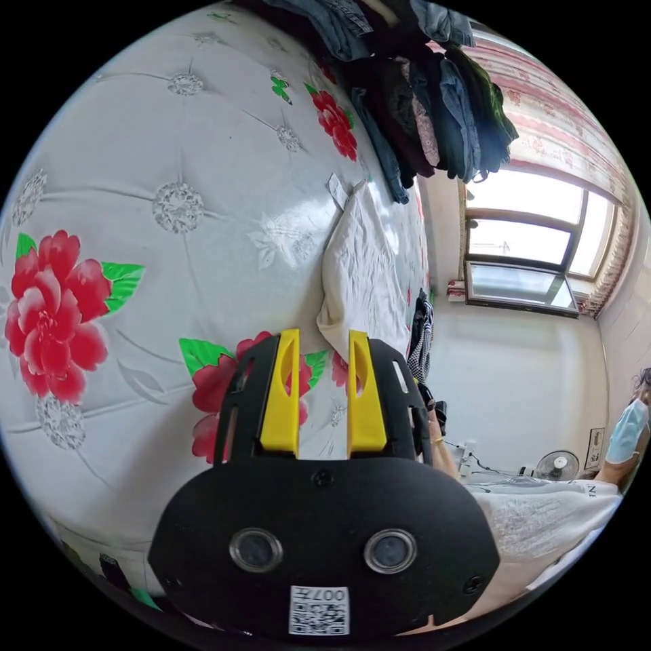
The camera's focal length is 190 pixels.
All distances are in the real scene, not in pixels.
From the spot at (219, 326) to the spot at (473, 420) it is 2.1 m.
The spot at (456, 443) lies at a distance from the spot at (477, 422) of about 0.3 m.
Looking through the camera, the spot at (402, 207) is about 0.6 m away.
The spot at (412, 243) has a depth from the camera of 0.8 m.
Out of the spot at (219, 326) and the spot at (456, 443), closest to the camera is the spot at (219, 326).
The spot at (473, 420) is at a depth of 1.4 m.
